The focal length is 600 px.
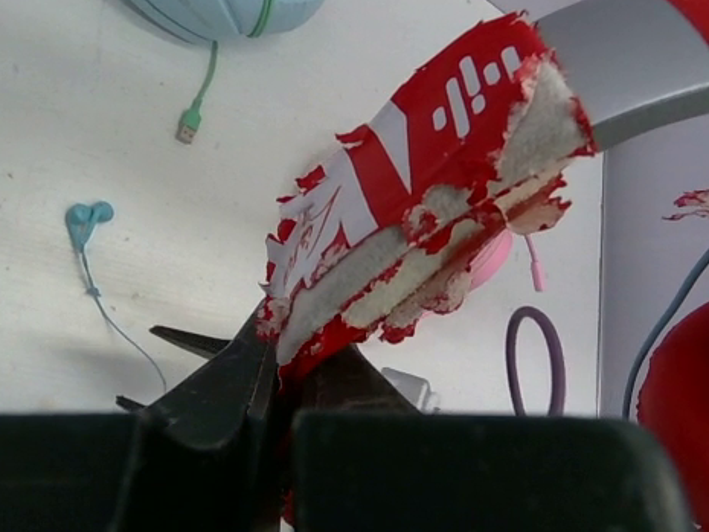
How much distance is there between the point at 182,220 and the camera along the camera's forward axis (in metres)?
0.496

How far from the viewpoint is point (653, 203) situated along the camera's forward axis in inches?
36.11

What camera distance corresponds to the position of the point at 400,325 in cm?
9.4

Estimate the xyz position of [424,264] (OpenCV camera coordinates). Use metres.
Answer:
(0.010, 0.000, 0.083)

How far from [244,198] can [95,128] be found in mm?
139

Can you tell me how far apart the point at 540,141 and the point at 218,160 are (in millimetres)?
481

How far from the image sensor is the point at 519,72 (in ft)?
0.227

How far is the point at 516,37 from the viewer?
7.3 cm

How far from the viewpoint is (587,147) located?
0.226 feet

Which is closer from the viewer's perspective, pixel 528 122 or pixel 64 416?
pixel 64 416

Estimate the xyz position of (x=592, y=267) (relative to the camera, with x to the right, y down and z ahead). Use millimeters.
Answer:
(339, 2, 871)

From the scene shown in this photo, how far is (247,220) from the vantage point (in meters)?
0.534

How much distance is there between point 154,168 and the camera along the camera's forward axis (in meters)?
0.486

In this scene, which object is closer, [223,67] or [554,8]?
[223,67]

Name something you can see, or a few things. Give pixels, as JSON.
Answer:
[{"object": "thin pale cable", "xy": [674, 307]}]

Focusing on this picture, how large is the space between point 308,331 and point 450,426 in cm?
5.9

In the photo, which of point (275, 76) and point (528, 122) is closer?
point (528, 122)
